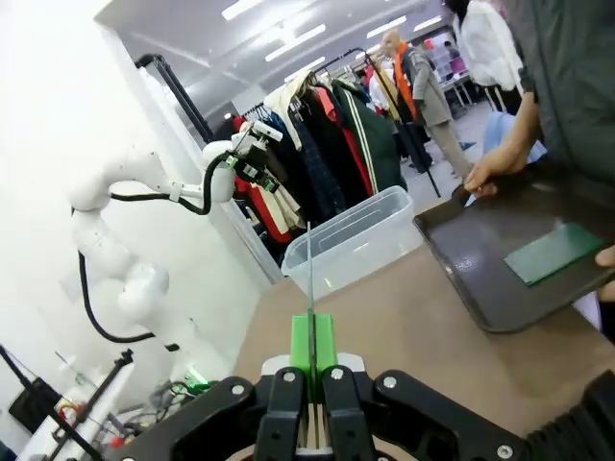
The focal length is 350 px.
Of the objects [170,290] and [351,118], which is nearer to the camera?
[351,118]

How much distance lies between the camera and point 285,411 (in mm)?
89

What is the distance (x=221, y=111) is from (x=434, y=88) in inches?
156.42

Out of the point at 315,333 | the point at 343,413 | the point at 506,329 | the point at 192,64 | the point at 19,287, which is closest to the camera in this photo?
the point at 343,413

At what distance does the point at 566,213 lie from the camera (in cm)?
41.1

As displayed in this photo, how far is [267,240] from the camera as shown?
2431 mm

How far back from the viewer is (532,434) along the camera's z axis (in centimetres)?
24.3

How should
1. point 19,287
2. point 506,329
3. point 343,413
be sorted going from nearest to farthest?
point 343,413 < point 506,329 < point 19,287

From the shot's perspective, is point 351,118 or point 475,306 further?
point 351,118

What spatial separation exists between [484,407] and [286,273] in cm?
51.5

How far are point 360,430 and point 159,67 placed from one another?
8.027 ft

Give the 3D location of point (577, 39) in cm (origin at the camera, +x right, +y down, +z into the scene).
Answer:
(31.0, -22.9, 26.3)

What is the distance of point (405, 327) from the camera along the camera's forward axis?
533 millimetres

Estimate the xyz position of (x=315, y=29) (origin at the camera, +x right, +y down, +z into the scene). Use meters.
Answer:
(0.120, -3.272, 4.758)

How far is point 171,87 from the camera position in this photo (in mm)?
2042

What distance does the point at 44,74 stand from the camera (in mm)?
1659

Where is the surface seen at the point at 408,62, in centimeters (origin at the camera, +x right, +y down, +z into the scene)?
(97.5, -169.9, 297.3)

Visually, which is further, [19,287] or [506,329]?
[19,287]

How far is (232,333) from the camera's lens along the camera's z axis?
2109 mm

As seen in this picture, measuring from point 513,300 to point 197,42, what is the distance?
11.863 feet

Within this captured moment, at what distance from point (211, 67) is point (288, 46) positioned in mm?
1610

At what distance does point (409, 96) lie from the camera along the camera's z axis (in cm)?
315.2

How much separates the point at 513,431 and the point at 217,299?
193.2 centimetres
